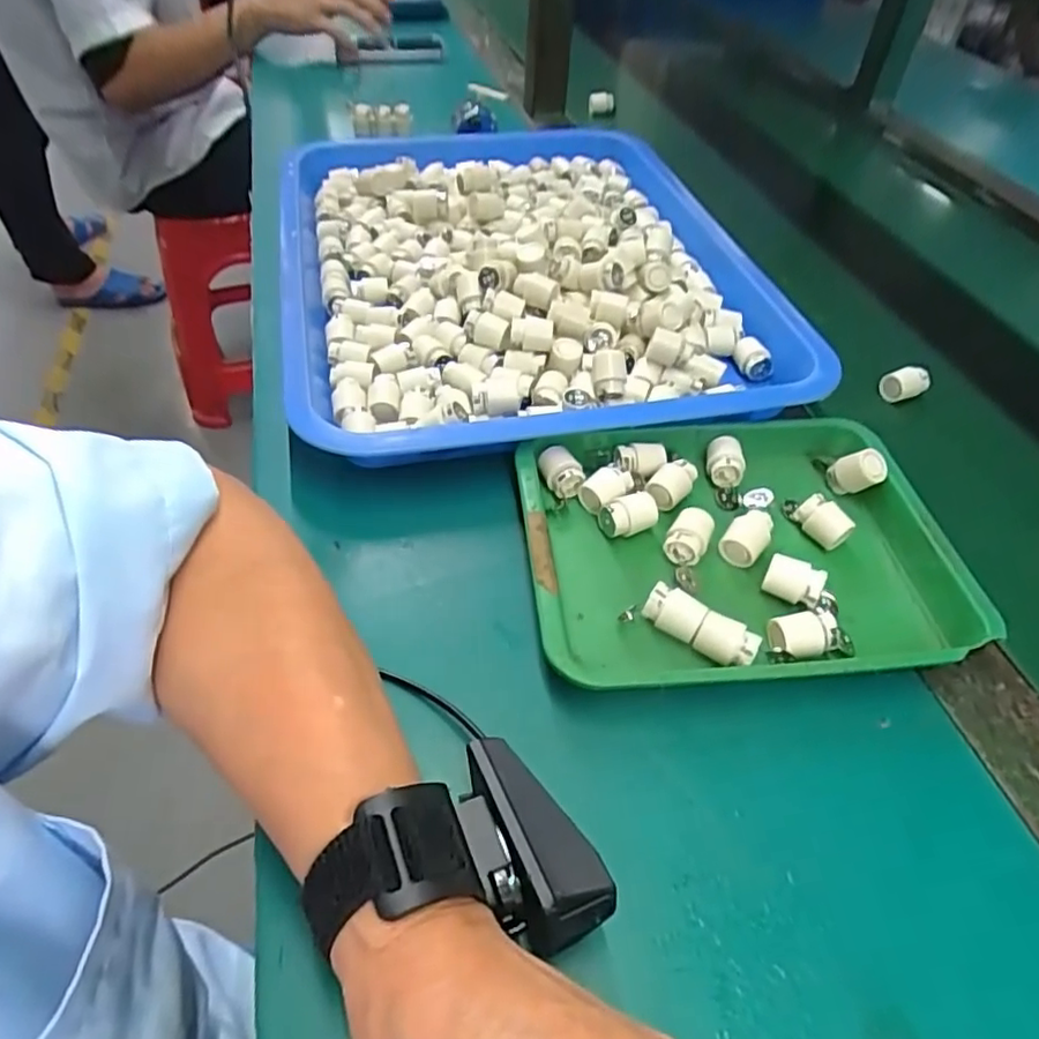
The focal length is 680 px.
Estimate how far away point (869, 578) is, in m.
0.34
